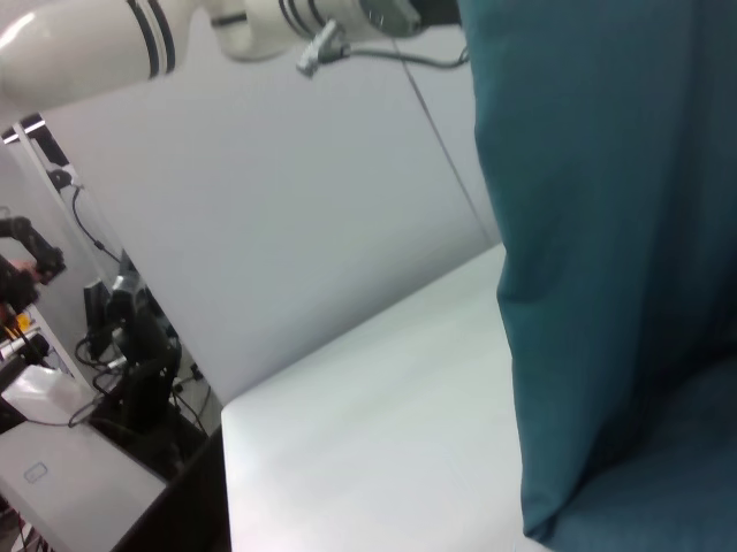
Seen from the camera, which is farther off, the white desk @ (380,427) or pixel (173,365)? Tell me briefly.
pixel (173,365)
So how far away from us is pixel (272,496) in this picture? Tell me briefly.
Depth: 0.522 meters.
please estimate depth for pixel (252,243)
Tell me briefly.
Maybe 0.849 meters.
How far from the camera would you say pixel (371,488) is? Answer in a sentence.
I'd estimate 0.455 meters.
